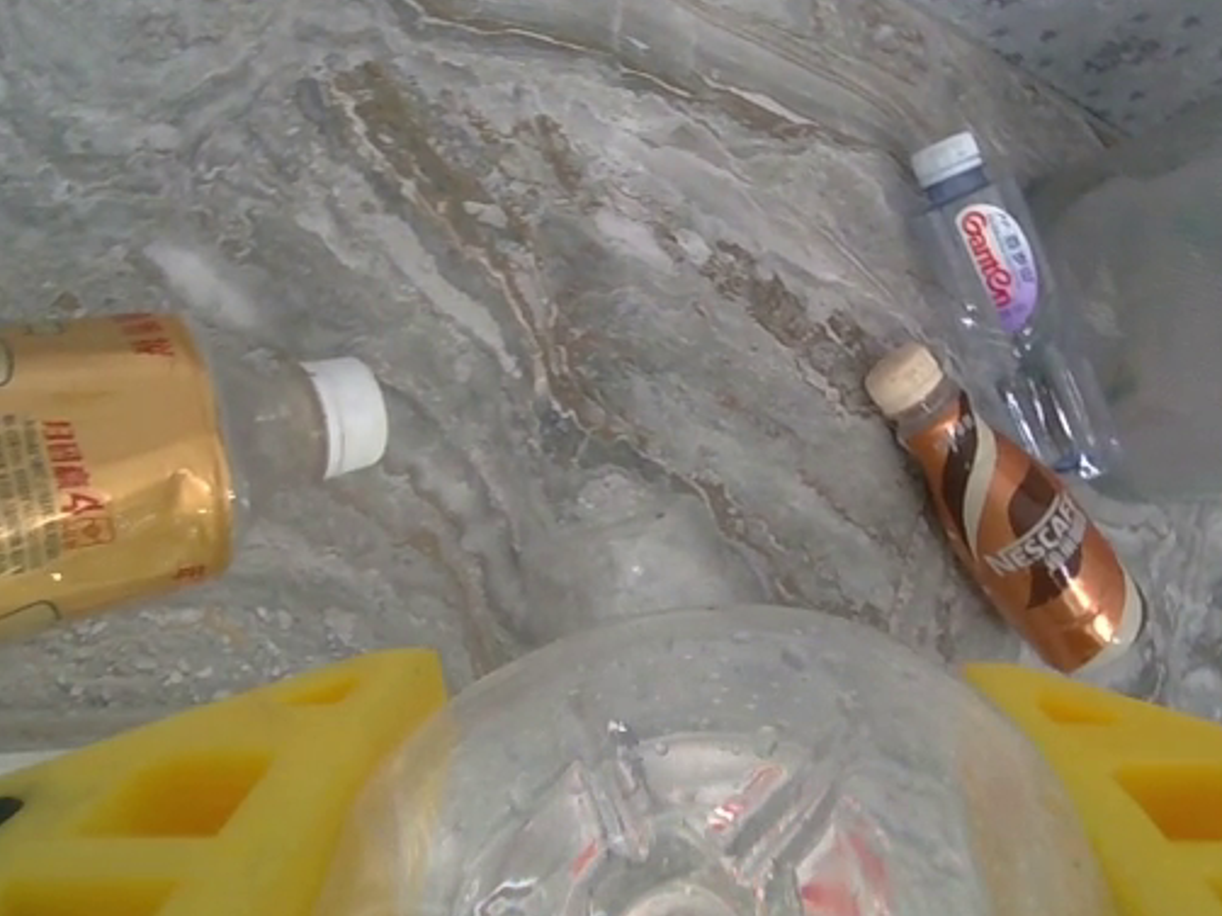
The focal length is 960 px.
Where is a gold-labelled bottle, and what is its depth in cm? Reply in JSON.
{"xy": [44, 487], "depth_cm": 17.8}
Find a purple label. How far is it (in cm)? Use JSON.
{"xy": [1004, 292], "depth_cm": 45.4}
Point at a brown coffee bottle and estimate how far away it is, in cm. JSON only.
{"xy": [1021, 543], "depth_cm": 41.2}
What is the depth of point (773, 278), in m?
0.42
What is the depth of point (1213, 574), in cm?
62.2
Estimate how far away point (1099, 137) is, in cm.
66.3
